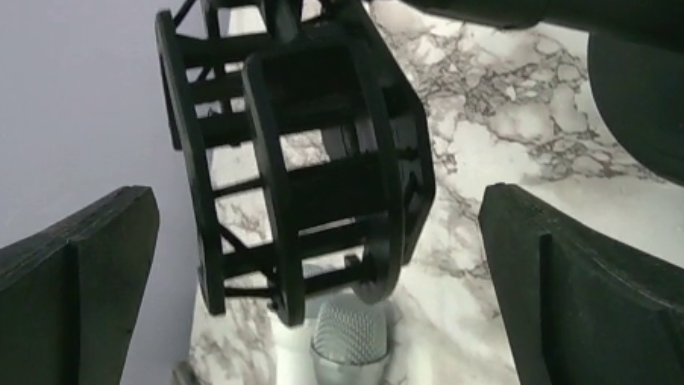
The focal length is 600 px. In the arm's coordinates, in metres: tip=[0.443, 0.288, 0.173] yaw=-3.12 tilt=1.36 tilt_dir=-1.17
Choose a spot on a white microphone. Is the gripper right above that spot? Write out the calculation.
White microphone: at (349, 344)
Going straight down, the gripper lands at: (679, 223)
Error right in the image ≈ -0.190 m
Error up in the image ≈ -0.055 m
Image right, in the arm's axes = (cos(yaw), sin(yaw)) = (cos(-3.12), sin(-3.12)) = (-1.000, -0.022)
Image up, in the arm's axes = (-sin(yaw), cos(yaw)) = (0.022, -1.000)
Move = error right × image right + error up × image up = -0.190 × (-1.000, -0.022) + (-0.055) × (0.022, -1.000) = (0.189, 0.059) m
Target = tip + move = (0.443, 0.288) + (0.189, 0.059) = (0.632, 0.347) m
Distance to move = √(0.189² + 0.059²) = 0.198 m
Lined up (within 0.02 m)? 0.198 ≥ 0.02, so no
